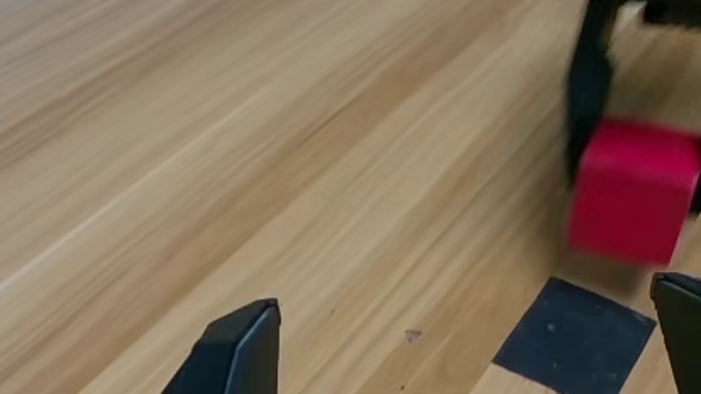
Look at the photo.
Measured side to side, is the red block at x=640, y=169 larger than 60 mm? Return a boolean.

False

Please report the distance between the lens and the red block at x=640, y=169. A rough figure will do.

~24 cm

